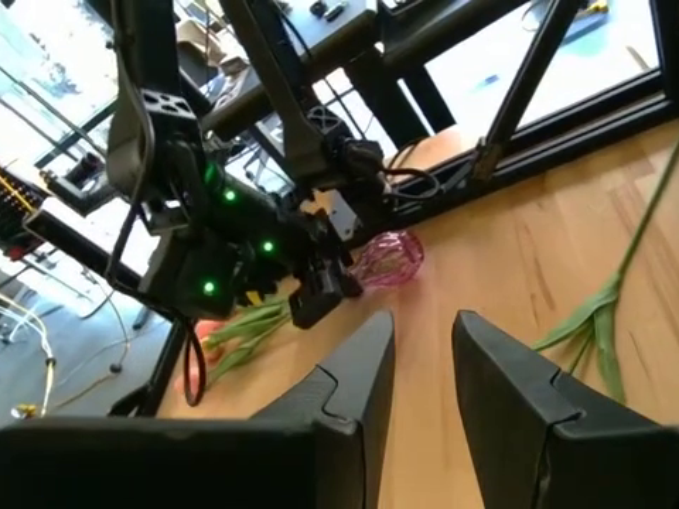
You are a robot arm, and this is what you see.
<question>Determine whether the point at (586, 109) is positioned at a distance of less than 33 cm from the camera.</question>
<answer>No.</answer>
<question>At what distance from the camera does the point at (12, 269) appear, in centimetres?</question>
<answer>I'd estimate 437.2 cm.</answer>
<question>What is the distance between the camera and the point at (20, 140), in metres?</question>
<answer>I'd say 3.564 m.</answer>
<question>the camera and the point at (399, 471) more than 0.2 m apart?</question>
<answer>Yes.</answer>
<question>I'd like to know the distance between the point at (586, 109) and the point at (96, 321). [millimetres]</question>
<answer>Somewhere around 3572 mm.</answer>
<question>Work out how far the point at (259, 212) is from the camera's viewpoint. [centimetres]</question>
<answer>The camera is 41.0 cm from the point at (259, 212).</answer>
